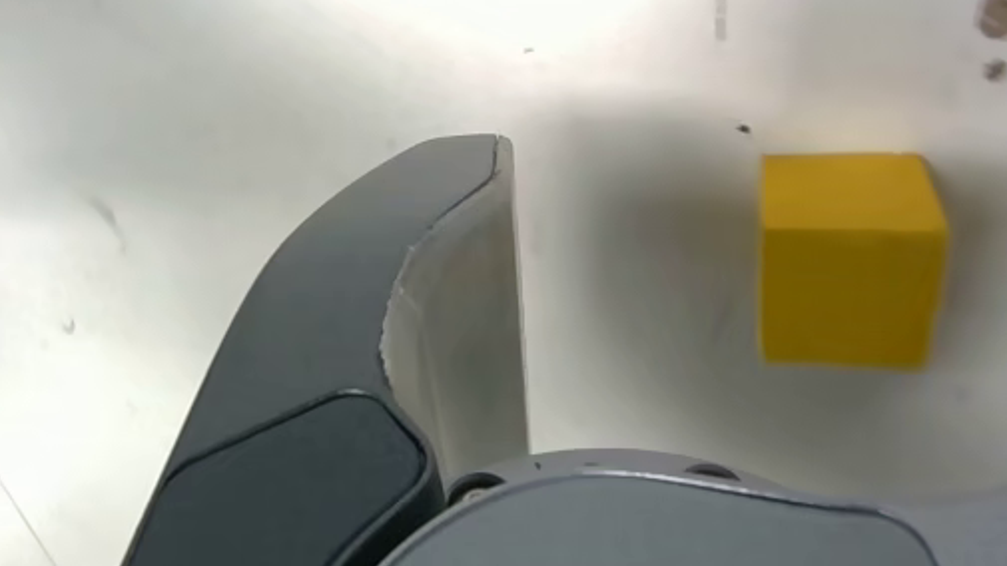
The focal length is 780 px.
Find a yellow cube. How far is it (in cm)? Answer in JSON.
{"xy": [854, 224], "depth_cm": 17.8}
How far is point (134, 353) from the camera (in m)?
0.331
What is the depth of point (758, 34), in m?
0.197
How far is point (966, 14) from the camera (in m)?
0.183
